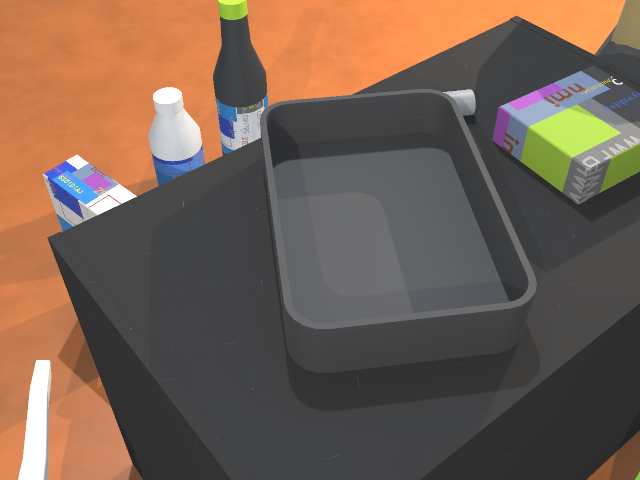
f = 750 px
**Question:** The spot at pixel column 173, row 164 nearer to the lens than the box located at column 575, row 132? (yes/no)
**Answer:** No

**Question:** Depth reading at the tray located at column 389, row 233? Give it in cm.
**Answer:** 46.0 cm

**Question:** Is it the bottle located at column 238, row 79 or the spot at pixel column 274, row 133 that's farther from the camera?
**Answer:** The bottle located at column 238, row 79

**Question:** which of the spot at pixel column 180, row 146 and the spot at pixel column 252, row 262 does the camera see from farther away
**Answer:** The spot at pixel column 180, row 146

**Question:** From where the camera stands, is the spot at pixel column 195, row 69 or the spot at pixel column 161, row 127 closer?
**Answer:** The spot at pixel column 161, row 127

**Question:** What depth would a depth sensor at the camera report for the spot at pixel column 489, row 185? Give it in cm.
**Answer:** 43.8 cm

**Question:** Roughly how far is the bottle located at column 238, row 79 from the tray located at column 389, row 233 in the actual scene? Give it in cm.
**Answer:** 42.1 cm

